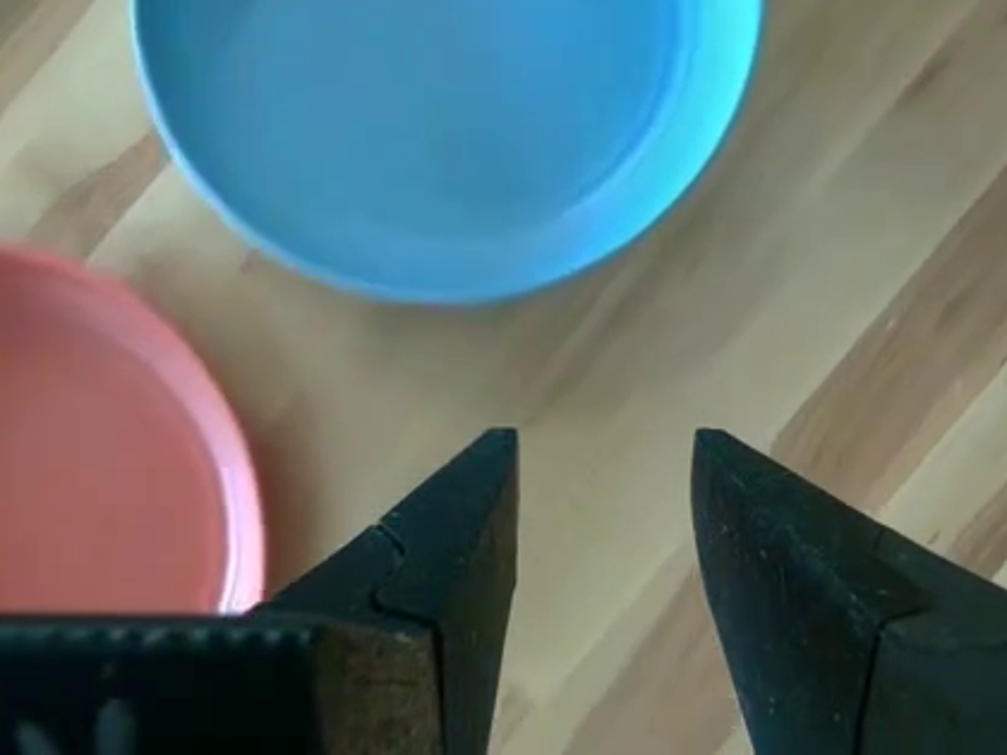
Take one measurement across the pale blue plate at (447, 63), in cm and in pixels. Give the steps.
True size ≈ 18.5 cm
Edges: (149, 98), (739, 98)
Size in the image = 739 - 149 = 590 px
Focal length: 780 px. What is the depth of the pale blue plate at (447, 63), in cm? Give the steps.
Depth = focal length * true size / size in the image = 780 * 18.5 / 590 = 24.5 cm
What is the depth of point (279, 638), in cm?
3.5
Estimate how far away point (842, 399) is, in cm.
26.9
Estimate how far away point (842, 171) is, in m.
0.271
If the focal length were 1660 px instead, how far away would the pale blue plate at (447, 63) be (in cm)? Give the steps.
Depth = focal length * true size / size in the image = 1660 * 18.5 / 590 = 52.1 cm
